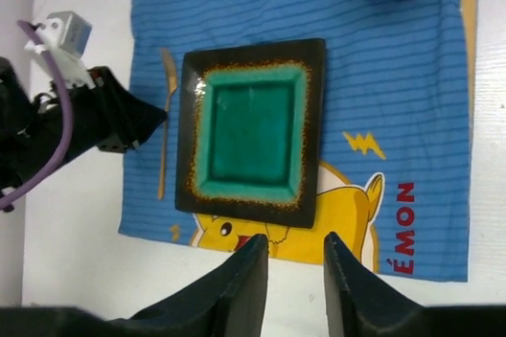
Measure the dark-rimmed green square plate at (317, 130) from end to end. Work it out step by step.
Actual size: about 20.5 cm
Edge pixels: (245, 219), (254, 45)
Size in pixels = sqrt((254 - 245)^2 + (219 - 45)^2) = 174 px
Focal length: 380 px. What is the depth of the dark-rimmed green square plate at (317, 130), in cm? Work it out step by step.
Distance = focal length * actual size / size in pixels = 380 * 20.5 / 174 = 44.8 cm
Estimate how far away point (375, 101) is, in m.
0.393
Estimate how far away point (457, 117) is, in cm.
35.2
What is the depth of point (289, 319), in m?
0.445
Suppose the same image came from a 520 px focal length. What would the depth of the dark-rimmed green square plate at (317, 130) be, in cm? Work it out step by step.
Distance = focal length * actual size / size in pixels = 520 * 20.5 / 174 = 61.3 cm
